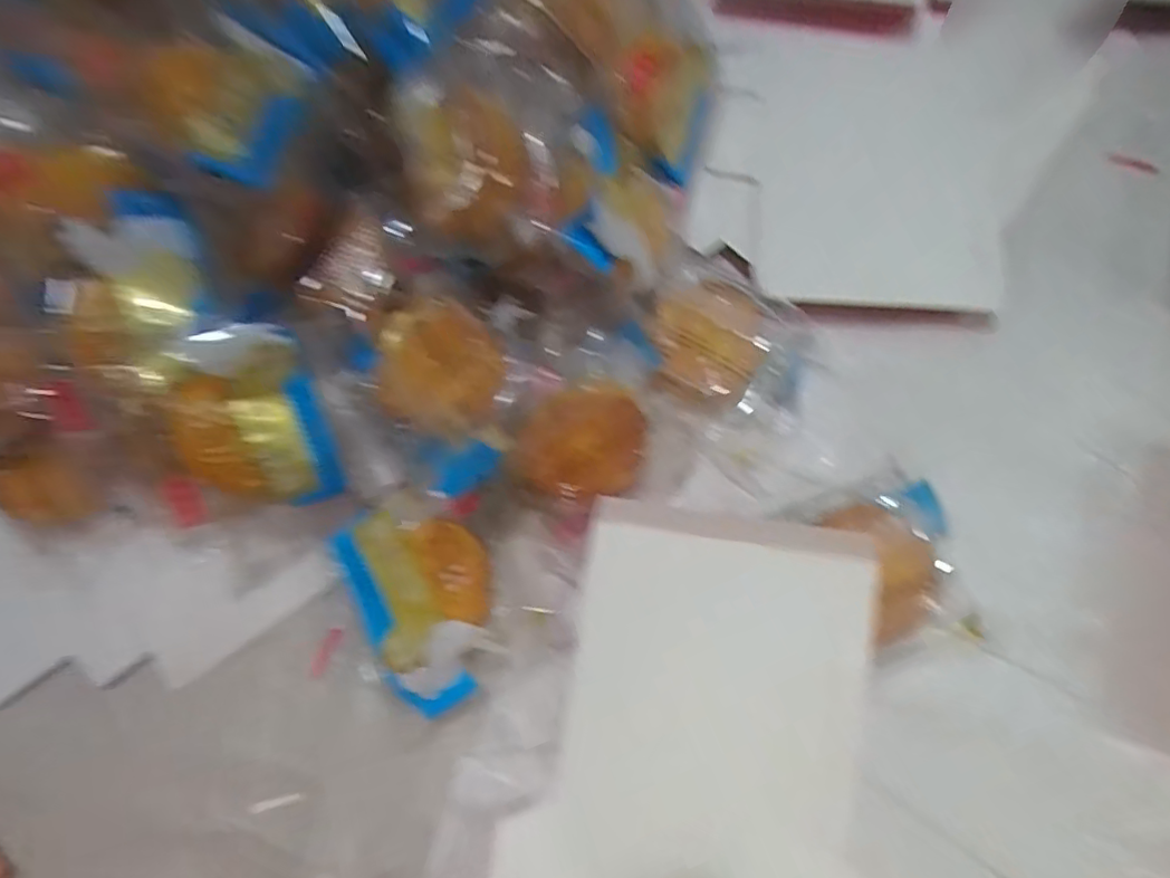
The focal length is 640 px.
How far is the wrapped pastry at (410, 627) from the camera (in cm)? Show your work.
Edge pixels: (430, 516), (429, 718)
True size: about 10.0 cm
Size in the image = sqrt((430 - 429)^2 + (718 - 516)^2) = 202 px
Depth = focal length * true size / size in the image = 640 * 10.0 / 202 = 31.7 cm
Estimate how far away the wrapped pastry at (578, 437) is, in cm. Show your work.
Edge pixels: (509, 449), (645, 449)
True size: about 6.8 cm
Size in the image = 645 - 509 = 136 px
Depth = focal length * true size / size in the image = 640 * 6.8 / 136 = 32.0 cm
